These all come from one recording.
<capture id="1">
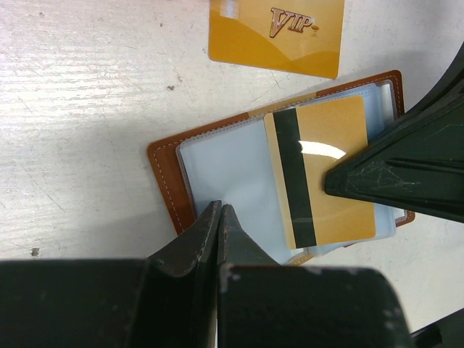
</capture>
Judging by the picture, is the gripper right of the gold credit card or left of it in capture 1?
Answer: Left
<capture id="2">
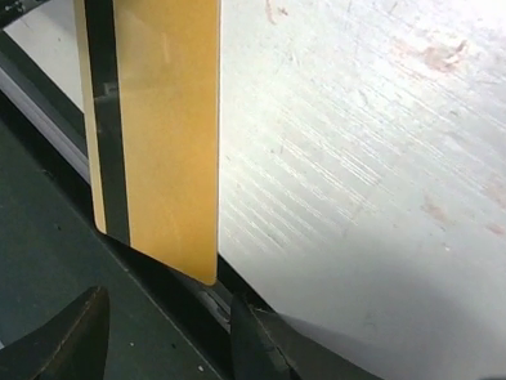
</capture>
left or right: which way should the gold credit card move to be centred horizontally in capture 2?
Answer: Right
